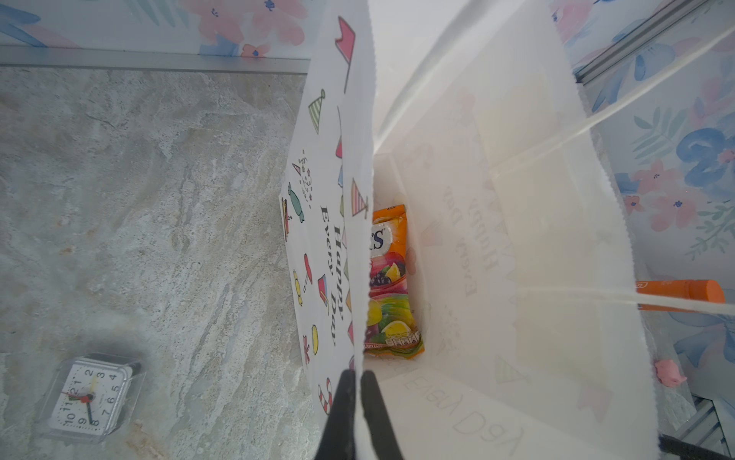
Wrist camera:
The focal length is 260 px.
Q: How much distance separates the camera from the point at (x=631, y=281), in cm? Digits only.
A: 12
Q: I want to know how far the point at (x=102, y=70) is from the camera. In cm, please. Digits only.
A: 30
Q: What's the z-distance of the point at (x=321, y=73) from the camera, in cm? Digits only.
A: 10
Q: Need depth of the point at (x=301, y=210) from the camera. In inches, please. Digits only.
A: 7
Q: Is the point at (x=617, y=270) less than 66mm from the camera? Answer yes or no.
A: No.
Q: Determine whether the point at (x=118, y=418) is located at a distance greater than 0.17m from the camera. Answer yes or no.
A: Yes.
